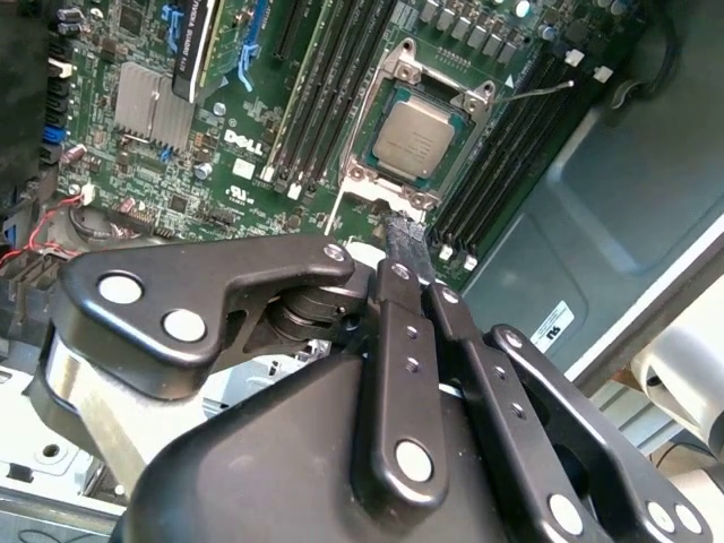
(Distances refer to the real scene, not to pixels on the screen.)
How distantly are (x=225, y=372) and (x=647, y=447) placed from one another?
1.529ft

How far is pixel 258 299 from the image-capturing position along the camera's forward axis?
95 mm

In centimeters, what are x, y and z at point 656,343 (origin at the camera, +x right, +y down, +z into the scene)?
(25.0, 6.3, 37.4)

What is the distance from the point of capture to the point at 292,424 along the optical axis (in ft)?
0.218

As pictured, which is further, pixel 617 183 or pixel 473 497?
pixel 617 183

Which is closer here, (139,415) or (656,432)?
(139,415)

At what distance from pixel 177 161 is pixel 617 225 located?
276 millimetres

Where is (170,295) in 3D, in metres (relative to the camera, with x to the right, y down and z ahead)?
(-0.031, 0.004, 0.074)

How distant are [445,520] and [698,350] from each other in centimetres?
37.5

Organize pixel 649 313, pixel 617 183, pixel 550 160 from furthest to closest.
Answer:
pixel 550 160, pixel 617 183, pixel 649 313

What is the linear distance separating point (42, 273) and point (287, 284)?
270 mm

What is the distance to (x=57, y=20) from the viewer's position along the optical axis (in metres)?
0.255

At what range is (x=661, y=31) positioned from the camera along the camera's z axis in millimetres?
244

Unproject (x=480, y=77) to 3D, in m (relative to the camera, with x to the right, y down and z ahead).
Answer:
(0.073, -0.117, 0.272)

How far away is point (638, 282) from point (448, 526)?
0.170m

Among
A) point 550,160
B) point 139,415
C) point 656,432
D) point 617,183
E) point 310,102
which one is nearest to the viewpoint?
point 139,415

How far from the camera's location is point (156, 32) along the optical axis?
0.871 ft

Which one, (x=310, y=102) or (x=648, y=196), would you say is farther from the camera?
(x=310, y=102)

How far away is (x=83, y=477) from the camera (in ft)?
0.914

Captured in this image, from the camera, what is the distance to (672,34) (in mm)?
231

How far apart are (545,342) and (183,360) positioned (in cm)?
21.6

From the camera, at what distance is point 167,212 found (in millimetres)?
331

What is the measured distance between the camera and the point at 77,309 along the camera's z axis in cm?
6.4
